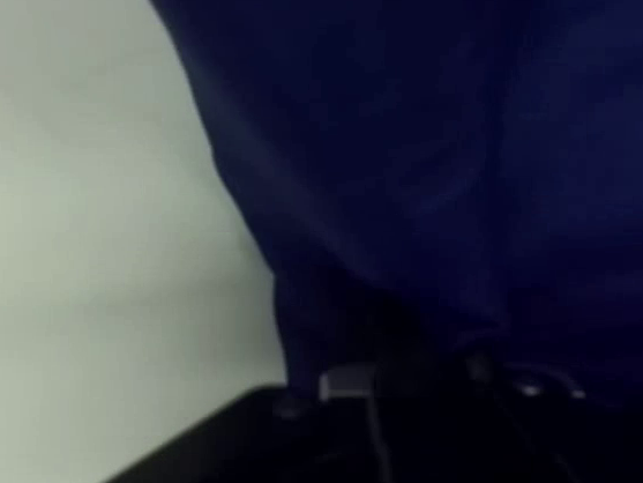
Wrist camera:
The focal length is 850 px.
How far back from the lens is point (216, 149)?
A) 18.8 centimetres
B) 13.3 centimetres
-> A) 18.8 centimetres
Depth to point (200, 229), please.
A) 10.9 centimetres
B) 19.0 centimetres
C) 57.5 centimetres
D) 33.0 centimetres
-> B) 19.0 centimetres
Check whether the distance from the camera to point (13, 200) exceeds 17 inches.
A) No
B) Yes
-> A) No
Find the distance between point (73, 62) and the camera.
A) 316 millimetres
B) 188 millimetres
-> B) 188 millimetres
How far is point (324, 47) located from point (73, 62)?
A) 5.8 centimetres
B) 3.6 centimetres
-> A) 5.8 centimetres
